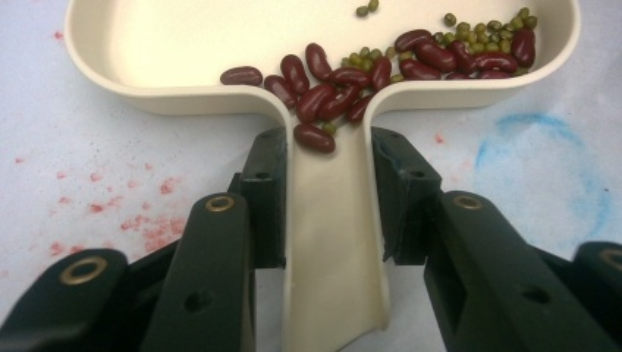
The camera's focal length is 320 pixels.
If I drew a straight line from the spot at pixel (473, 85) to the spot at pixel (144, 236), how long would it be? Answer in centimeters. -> Approximately 11.3cm.
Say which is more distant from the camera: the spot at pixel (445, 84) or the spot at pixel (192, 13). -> That's the spot at pixel (192, 13).
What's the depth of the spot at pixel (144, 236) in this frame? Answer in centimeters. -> Estimated at 10.6cm.
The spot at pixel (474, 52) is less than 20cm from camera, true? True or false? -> true
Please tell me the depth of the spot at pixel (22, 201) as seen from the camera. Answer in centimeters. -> It's roughly 11.1cm from the lens.
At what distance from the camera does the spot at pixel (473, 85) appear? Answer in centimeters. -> The depth is 9.1cm.
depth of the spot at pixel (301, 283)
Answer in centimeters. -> About 9.2cm.
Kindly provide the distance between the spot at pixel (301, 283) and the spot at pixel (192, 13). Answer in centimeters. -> Close to 10.9cm.
